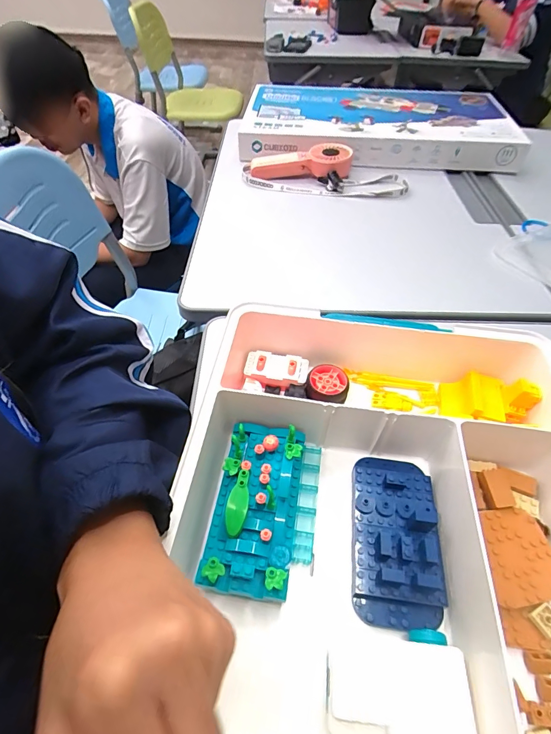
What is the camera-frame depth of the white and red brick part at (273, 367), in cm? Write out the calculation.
Edges: (245, 364), (308, 373)
Real span across the view ≈ 6.5 cm
Span in pixels = √((308 - 245)² + (373 - 364)²) = 64 px
Focal length ≈ 380 px
Distance from the camera = focal length · real span / span in pixels = 380 · 6.5 / 64 = 38.6 cm
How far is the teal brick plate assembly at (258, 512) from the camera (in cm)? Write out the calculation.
Edges: (291, 424), (248, 598)
Real span across the view ≈ 14.0 cm
Span in pixels = √((291 - 248)² + (598 - 424)²) = 179 px
Distance from the camera = focal length · real span / span in pixels = 380 · 14.0 / 179 = 29.7 cm
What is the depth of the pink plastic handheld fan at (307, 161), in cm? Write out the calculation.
Edges: (249, 163), (352, 161)
Real span across the view ≈ 19.2 cm
Span in pixels = √((352 - 249)² + (163 - 161)²) = 103 px
Distance from the camera = focal length · real span / span in pixels = 380 · 19.2 / 103 = 70.8 cm
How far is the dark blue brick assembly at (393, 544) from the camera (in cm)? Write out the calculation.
Edges: (397, 460), (397, 631)
Real span across the view ≈ 13.1 cm
Span in pixels = 631 - 460 = 171 px
Distance from the camera = focal length · real span / span in pixels = 380 · 13.1 / 171 = 29.1 cm
